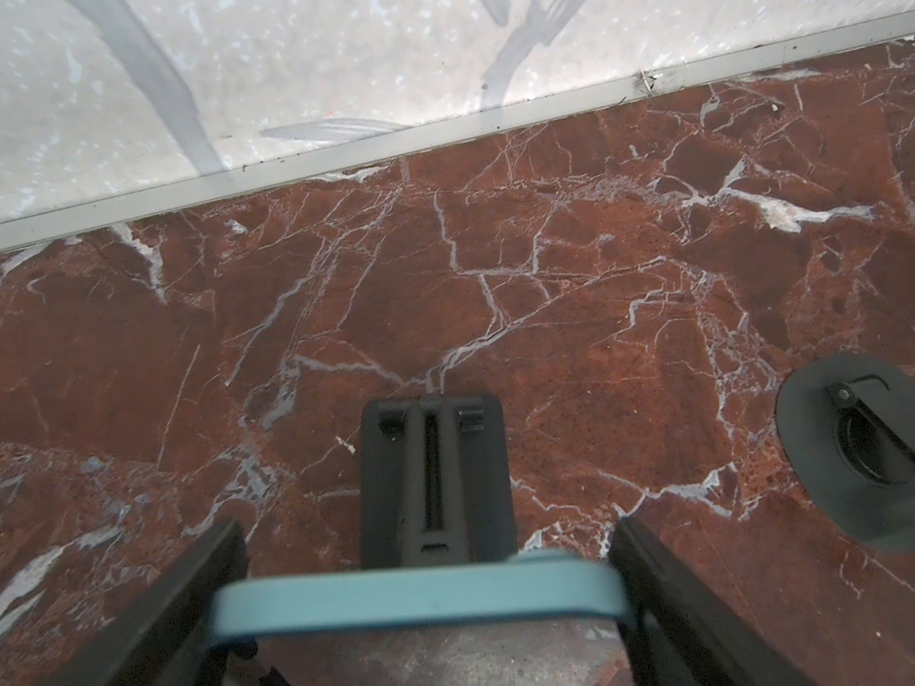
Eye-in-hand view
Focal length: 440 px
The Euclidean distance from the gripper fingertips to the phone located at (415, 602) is 30 millimeters.
